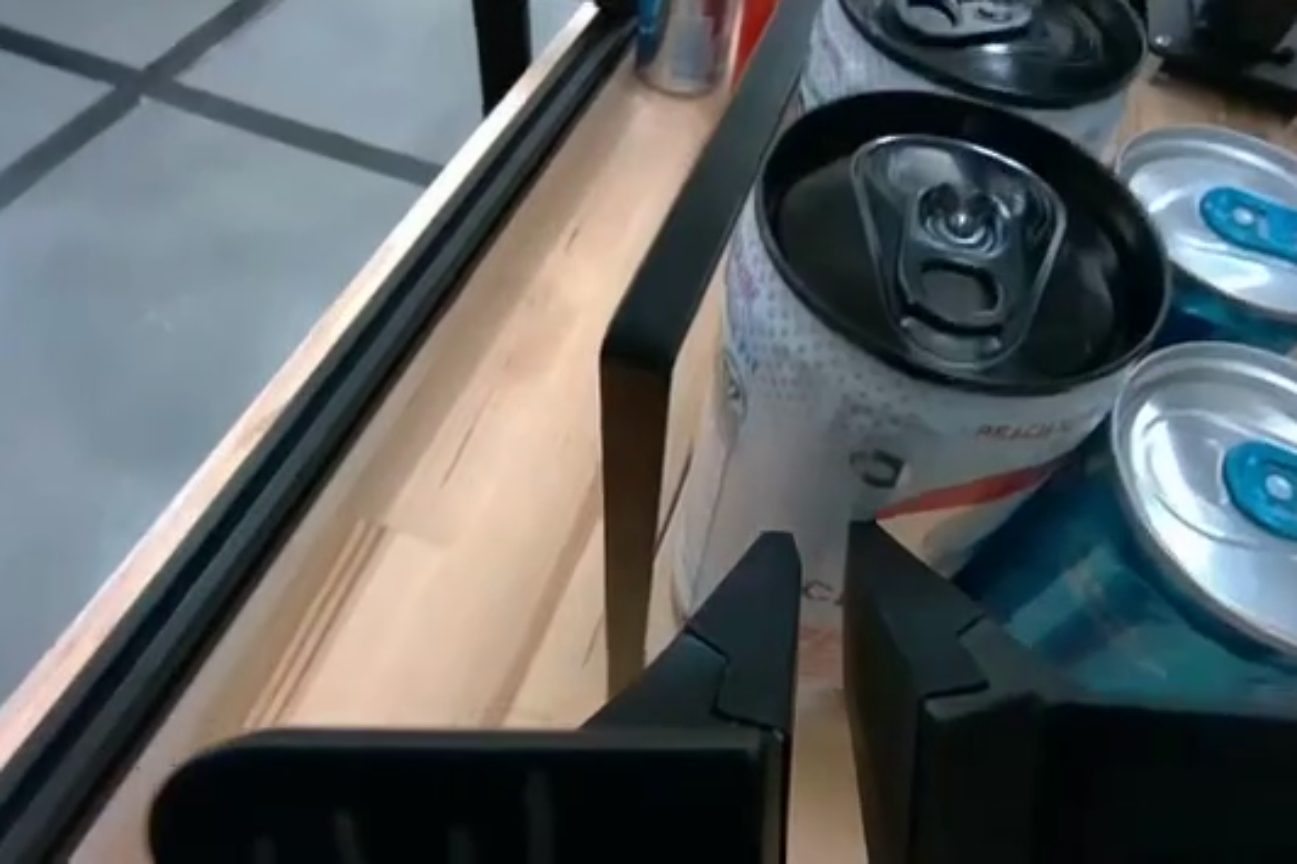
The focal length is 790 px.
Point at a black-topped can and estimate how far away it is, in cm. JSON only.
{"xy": [1037, 49], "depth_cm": 13.5}
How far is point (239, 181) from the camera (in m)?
1.539
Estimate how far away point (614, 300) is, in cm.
36.1
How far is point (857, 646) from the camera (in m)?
0.083
